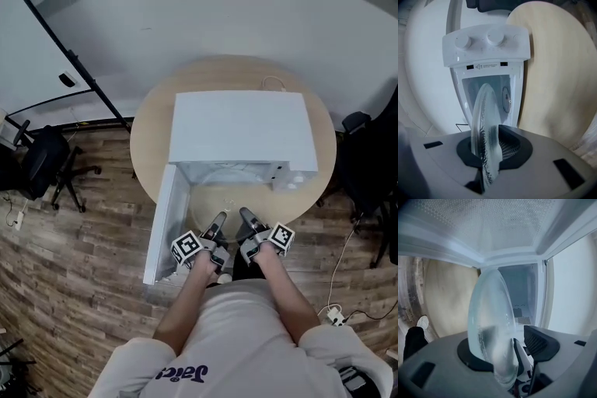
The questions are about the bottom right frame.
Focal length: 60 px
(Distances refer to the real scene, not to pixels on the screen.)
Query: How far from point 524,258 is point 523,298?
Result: Roughly 14.9 in in a straight line.
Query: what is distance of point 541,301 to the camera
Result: Its depth is about 7.9 in.
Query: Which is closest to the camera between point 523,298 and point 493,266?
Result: Pretty sure it's point 493,266.
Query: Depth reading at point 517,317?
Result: Depth: 13.9 in.
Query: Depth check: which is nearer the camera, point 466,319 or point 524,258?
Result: Looks like point 524,258.
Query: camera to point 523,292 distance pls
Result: Around 18.0 in.
